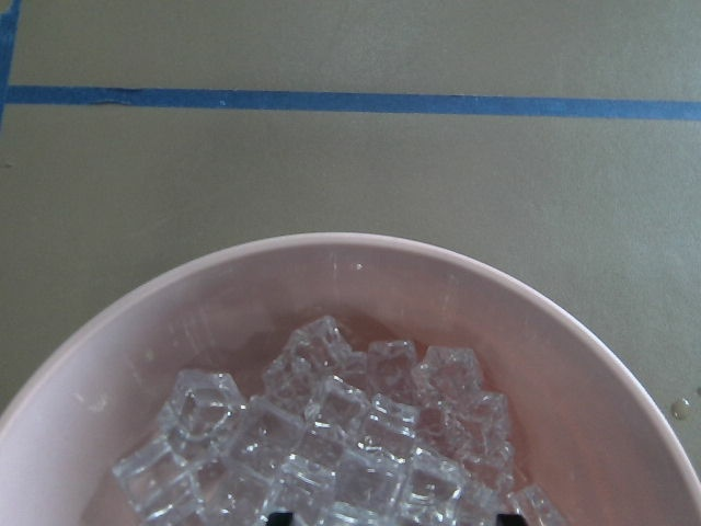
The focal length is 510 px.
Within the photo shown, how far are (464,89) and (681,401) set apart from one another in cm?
18.1

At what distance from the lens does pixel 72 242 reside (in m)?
0.239

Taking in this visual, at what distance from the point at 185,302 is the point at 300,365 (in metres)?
0.059

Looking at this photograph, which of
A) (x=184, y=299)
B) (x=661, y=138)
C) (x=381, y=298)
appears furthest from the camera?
(x=661, y=138)

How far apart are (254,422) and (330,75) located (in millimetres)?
171

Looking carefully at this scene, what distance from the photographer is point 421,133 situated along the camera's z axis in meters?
0.253

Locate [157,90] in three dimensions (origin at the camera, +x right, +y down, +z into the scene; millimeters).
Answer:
(-98, -86, 254)

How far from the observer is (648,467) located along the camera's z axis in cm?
14.4

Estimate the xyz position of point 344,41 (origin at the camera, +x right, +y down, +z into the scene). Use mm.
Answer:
(-4, -114, 262)

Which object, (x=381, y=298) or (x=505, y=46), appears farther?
(x=505, y=46)

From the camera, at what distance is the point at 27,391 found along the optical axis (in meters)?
0.133

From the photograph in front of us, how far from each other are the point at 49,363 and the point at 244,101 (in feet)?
0.535

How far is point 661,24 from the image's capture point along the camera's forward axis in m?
0.268

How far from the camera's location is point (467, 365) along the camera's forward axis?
0.192 metres

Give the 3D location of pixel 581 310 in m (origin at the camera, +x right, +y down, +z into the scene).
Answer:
(0.108, 0.023, 0.239)

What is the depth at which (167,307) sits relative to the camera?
150 millimetres

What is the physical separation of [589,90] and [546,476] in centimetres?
18.9

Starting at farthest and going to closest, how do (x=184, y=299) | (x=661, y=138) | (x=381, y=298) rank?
(x=661, y=138), (x=381, y=298), (x=184, y=299)

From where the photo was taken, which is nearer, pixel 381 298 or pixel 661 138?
pixel 381 298

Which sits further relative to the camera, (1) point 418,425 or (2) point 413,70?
(2) point 413,70

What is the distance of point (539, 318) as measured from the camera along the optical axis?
147 mm

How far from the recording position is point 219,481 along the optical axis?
18.5 centimetres

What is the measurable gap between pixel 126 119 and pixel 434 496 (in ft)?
0.722
